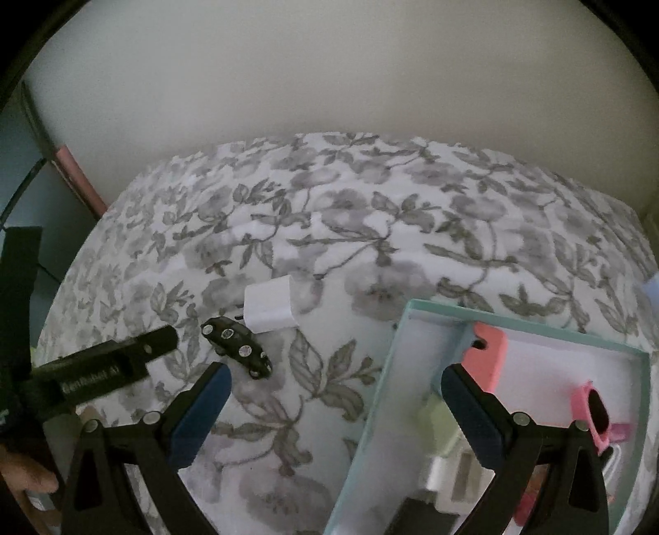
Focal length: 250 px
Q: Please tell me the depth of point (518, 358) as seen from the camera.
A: Roughly 159 mm
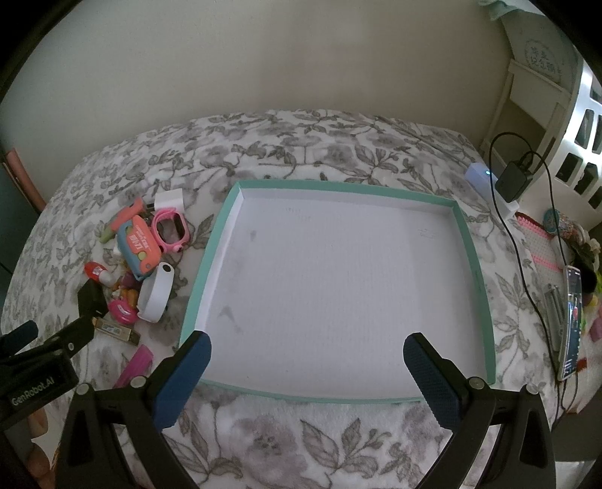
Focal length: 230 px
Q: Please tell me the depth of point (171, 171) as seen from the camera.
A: Roughly 336 mm
